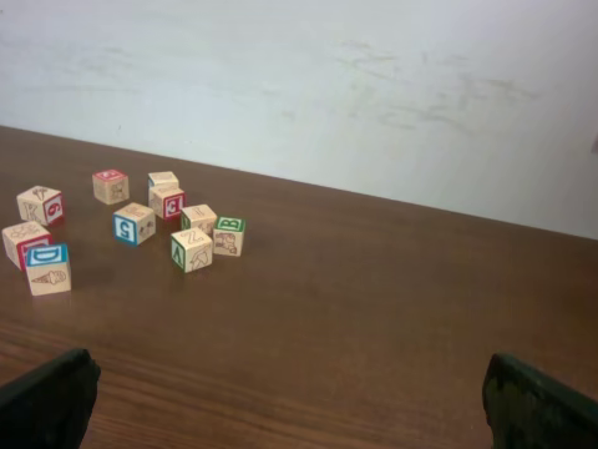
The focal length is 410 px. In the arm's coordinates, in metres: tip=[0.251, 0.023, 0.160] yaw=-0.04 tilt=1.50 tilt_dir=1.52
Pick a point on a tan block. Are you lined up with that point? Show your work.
Tan block: pixel (189, 248)
Going straight down, the gripper lands: below the image
Gap right in the image ≈ -0.076 m
Gap up in the image ≈ 0.260 m
Image right, in the arm's axes = (cos(yaw), sin(yaw)) = (cos(-0.04), sin(-0.04)) = (0.999, -0.040)
Image up, in the arm's axes = (-sin(yaw), cos(yaw)) = (0.040, 0.999)
Move = gap right · image right + gap up · image up = -0.076 · (0.999, -0.040) + 0.260 · (0.040, 0.999) = (-0.066, 0.263) m
New position = tip + move = (0.251, 0.023) + (-0.066, 0.263) = (0.185, 0.286) m
Distance to move = √((-0.066)² + 0.263²) = 0.271 m
Lined up (within 0.02 m)? 0.271 ≥ 0.02, so no
